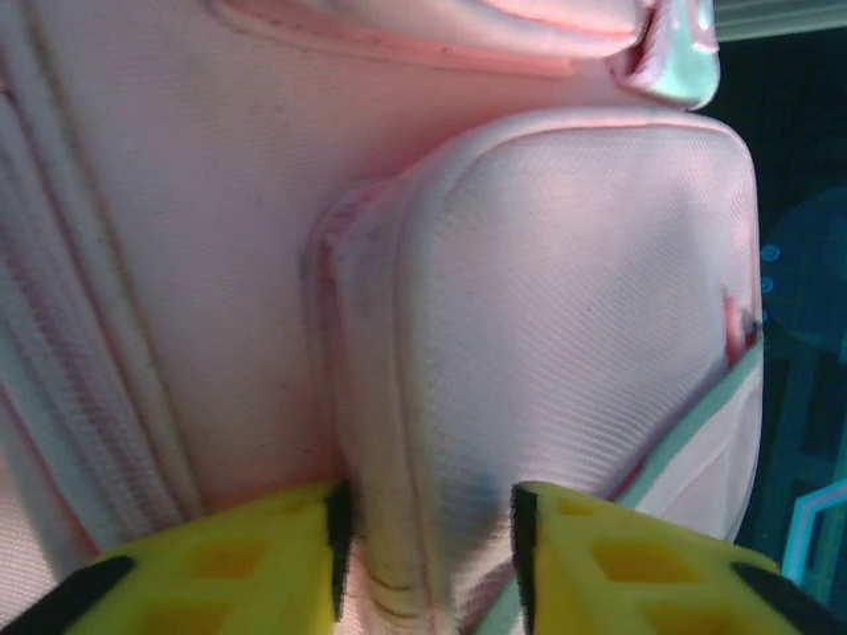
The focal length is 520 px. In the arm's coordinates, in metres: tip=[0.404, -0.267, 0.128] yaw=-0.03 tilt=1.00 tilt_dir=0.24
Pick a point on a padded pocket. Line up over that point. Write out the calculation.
Padded pocket: at (569, 303)
Going straight down, the gripper lands at: (430, 505)
Error right in the picture ≈ 0.052 m
Error up in the picture ≈ 0.029 m
Picture right, in the arm's axes = (cos(yaw), sin(yaw)) = (cos(-0.03), sin(-0.03)) = (1.000, -0.030)
Picture up, in the arm's axes = (-sin(yaw), cos(yaw)) = (0.030, 1.000)
Move = error right × picture right + error up × picture up = 0.052 × (1.000, -0.030) + 0.029 × (0.030, 1.000) = (0.053, 0.027) m
New position = tip + move = (0.404, -0.267) + (0.053, 0.027) = (0.457, -0.240) m
Distance to move = √(0.053² + 0.027²) = 0.059 m
Already lined up (within 0.02 m)? 0.059 ≥ 0.02, so no
